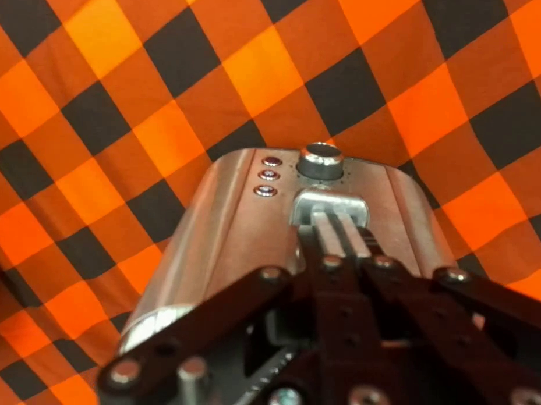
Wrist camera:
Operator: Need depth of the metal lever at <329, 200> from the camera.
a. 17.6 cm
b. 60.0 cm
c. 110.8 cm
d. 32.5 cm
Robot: a
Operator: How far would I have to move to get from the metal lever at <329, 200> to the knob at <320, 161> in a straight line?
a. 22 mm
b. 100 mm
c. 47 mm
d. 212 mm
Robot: c
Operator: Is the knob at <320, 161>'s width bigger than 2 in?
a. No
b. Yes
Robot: a
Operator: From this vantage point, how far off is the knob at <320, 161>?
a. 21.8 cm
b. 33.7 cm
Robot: a
